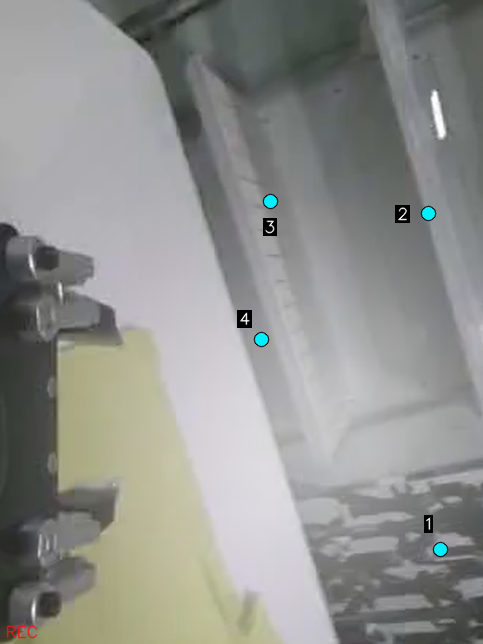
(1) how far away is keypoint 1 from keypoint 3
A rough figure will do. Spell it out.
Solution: Eight hundred ninety-five millimetres.
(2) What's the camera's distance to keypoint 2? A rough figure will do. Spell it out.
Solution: One thousand thirty-seven millimetres.
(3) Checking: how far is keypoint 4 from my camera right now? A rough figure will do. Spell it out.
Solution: One thousand five hundred eleven millimetres.
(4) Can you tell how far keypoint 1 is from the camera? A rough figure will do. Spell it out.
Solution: One thousand one hundred seventeen millimetres.
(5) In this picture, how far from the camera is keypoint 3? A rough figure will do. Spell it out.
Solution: One thousand three hundred seven millimetres.
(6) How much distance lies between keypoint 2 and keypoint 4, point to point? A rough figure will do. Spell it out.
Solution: Six hundred seventeen millimetres.
